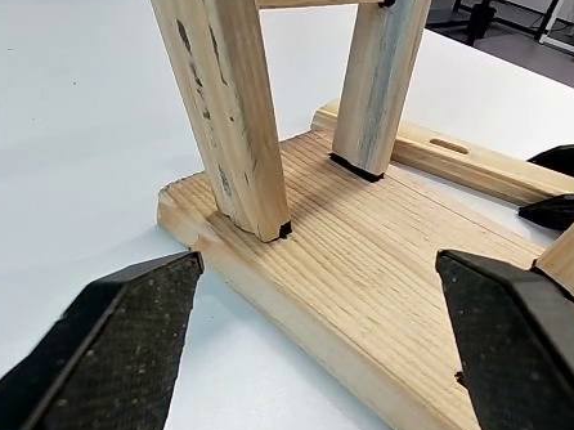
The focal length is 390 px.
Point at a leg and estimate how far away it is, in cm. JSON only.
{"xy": [386, 31], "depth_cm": 21.4}
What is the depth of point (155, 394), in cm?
7.5
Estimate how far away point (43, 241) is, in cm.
20.5
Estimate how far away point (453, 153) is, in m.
0.305
